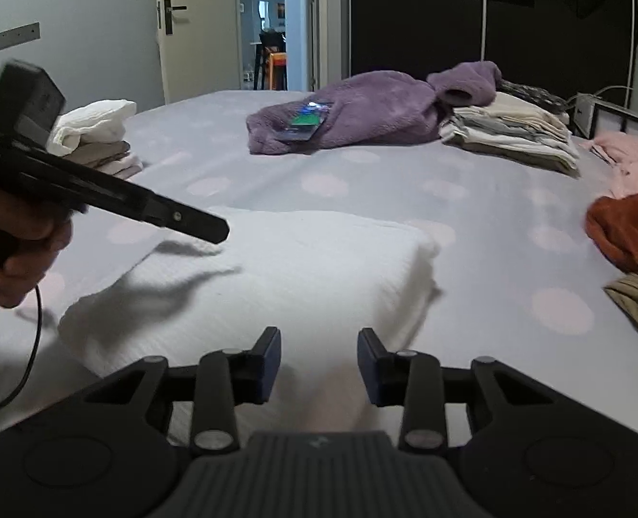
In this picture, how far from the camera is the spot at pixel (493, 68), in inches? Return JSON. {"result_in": 31}
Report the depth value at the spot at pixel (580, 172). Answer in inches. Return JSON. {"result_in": 25}
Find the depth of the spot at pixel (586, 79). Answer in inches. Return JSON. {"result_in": 54}
